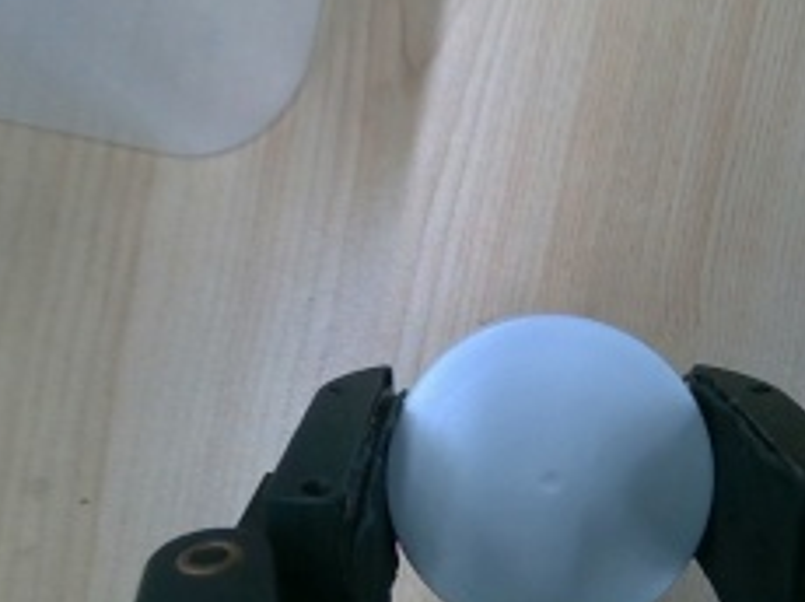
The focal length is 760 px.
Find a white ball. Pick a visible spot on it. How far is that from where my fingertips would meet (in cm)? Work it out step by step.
Where the fingertips would meet: at (531, 428), depth ≈ 11.2 cm
White ball: at (551, 460), depth ≈ 8.6 cm
Ahead = object depth - fingertip depth = 8.6 - 11.2 = -2.6 cm
Right of the fingertips ≈ 0.0 cm
Down from the fingertips ≈ 0.2 cm
Total distance = √(ahead² + right² + down²) = √((-2.6)² + 0.0² + 0.2²) = 2.6 cm
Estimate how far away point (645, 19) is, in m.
0.172
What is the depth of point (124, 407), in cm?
18.1
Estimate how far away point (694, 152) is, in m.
0.173
